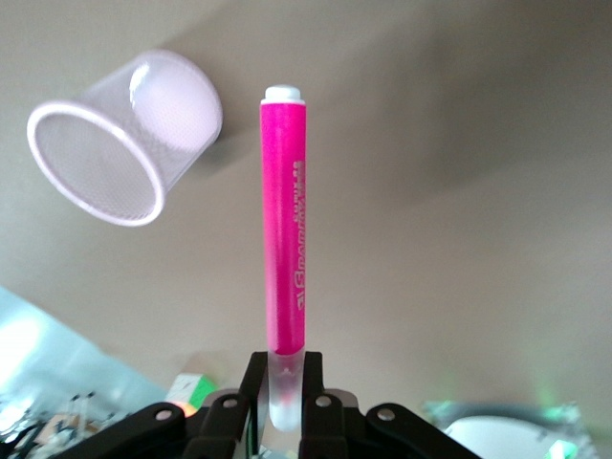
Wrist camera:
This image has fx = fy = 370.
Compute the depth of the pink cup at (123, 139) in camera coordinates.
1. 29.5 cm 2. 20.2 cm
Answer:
2.
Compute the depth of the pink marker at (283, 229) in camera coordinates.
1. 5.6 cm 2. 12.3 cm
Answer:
2.
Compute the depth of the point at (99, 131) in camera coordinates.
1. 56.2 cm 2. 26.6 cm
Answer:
2.
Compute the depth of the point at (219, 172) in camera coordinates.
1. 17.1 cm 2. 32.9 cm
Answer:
2.
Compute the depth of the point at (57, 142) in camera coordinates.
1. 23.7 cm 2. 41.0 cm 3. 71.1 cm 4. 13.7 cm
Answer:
1.
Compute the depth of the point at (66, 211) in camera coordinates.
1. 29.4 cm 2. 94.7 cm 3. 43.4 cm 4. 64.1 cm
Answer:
3.
